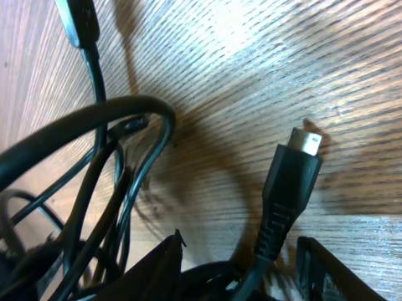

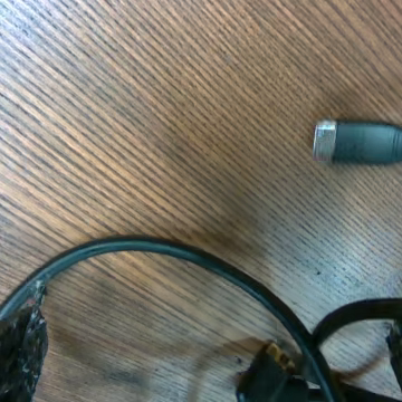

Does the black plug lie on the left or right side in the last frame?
right
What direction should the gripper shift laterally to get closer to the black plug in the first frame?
left
